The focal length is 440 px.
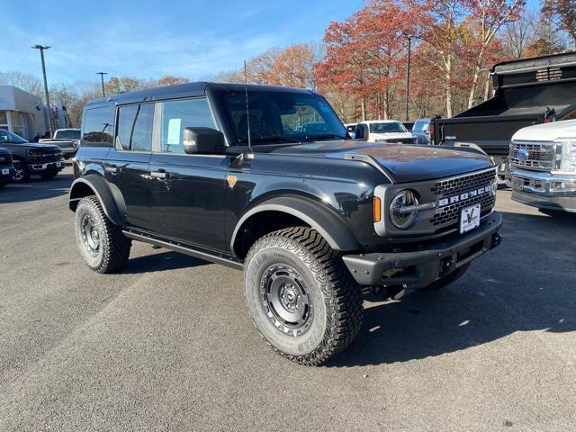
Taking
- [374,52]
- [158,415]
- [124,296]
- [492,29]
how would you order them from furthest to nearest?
[374,52], [492,29], [124,296], [158,415]

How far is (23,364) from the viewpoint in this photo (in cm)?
314

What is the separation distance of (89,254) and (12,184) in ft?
40.2

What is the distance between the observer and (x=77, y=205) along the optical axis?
213 inches

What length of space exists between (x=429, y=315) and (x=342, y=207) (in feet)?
5.16

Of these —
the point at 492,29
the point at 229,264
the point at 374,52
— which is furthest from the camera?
the point at 374,52

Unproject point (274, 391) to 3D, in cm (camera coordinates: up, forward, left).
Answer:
(-109, 276, 9)

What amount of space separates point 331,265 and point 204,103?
1.87 metres

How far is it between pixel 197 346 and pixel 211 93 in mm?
2068

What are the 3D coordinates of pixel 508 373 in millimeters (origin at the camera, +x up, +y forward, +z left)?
(-1012, 2852, -1418)

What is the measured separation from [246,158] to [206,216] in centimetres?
64

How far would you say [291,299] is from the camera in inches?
124

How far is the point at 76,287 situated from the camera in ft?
15.4

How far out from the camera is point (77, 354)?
3.28 m

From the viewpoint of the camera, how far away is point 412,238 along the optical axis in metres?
2.79

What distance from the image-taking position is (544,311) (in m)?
3.71

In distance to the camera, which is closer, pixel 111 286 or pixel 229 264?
pixel 229 264

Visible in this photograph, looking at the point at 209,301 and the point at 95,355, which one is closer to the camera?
the point at 95,355

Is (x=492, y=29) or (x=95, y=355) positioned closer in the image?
(x=95, y=355)

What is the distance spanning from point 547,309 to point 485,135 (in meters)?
6.33

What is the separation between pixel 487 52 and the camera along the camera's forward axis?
82.6ft

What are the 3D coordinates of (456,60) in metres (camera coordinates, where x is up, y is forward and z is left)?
(9.37, 26.70, -10.19)

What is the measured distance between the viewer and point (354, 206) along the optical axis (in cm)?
271
